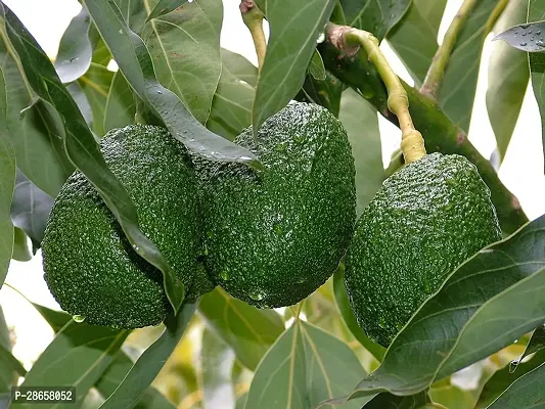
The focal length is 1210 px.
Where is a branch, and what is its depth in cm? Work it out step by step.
Position in the image: (422, 122)
Opposite edges: (326, 40), (527, 218)
Apparent size = sqrt((527 - 326)**2 + (218 - 40)**2) = 268 px
True size ~ 13.5 cm
Distance from the camera = focal length * true size / apparent size = 1210 * 13.5 / 268 = 61.0 cm
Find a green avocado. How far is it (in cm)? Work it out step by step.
Position in the image: (281, 210)
Opposite edges: (246, 302), (320, 107)
Apparent size = sqrt((320 - 246)**2 + (302 - 107)**2) = 209 px
True size ~ 9.1 cm
Distance from the camera = focal length * true size / apparent size = 1210 * 9.1 / 209 = 52.7 cm
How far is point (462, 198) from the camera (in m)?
0.52
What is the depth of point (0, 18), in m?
0.53
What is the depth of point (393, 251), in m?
0.51
